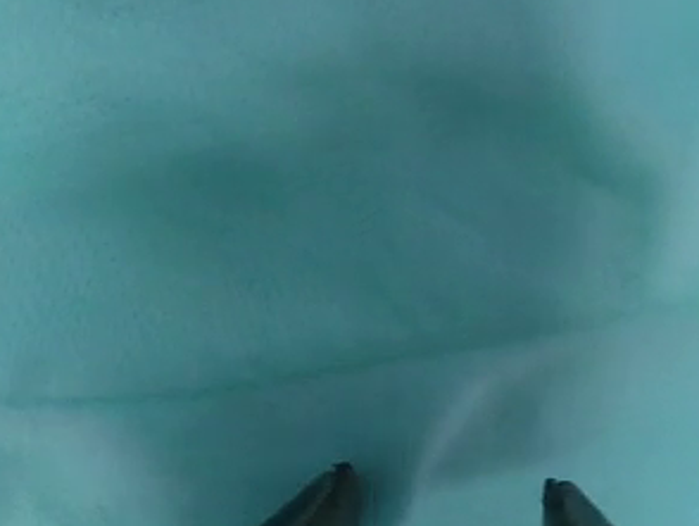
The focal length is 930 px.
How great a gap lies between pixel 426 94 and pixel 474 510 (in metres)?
0.077

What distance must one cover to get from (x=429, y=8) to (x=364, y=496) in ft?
0.271

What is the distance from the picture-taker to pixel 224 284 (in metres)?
0.150

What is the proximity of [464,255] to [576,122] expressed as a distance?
2.8 centimetres

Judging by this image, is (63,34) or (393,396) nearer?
(63,34)

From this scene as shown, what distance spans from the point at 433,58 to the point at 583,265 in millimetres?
44

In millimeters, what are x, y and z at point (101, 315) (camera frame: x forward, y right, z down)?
(148, -37, 8)

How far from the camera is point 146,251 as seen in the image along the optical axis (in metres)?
0.147

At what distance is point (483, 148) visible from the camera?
151 mm

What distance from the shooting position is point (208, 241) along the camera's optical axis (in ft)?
0.486

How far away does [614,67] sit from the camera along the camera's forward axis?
14.8 cm

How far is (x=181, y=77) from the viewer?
14.0 centimetres

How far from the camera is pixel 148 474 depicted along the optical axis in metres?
0.158

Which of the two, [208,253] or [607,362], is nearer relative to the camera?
[208,253]

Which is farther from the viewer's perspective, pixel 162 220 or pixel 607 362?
pixel 607 362

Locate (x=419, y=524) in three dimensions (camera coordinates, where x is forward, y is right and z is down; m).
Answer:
(0.170, 0.013, 0.049)

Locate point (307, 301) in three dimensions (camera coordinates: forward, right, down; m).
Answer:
(0.153, -0.006, 0.006)

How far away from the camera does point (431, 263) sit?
0.510 feet

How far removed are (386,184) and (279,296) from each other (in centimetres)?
2.5

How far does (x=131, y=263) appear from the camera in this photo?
0.481ft

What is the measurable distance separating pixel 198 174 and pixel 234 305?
0.82 inches
